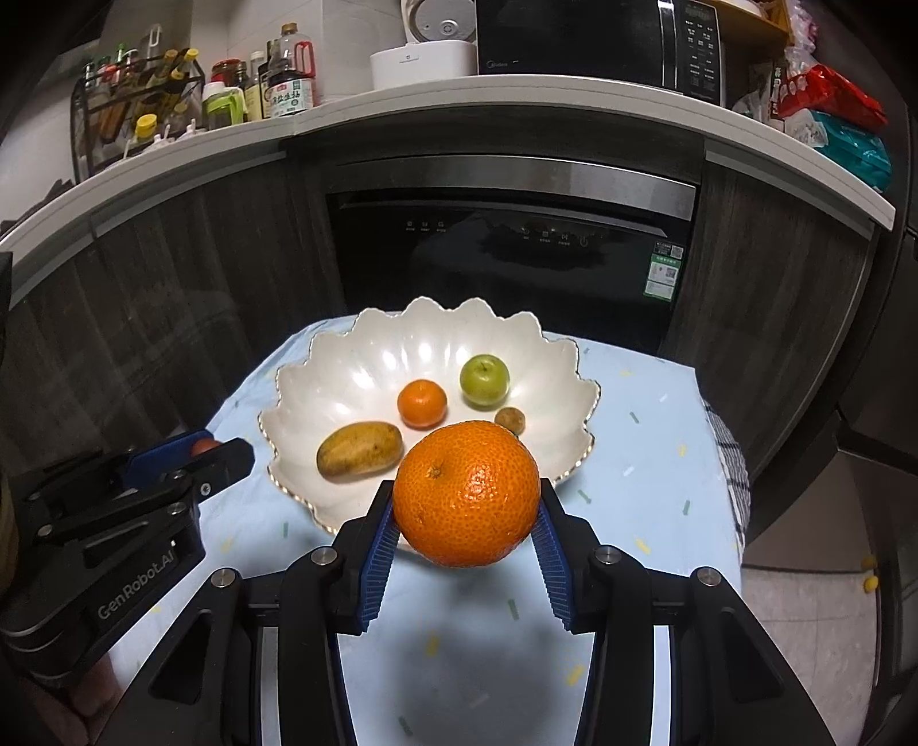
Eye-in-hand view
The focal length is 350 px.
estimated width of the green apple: 0.047 meters.
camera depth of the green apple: 0.322 meters.
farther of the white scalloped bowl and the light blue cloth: The white scalloped bowl.
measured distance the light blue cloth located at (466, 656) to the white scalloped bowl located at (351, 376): 0.287 meters.
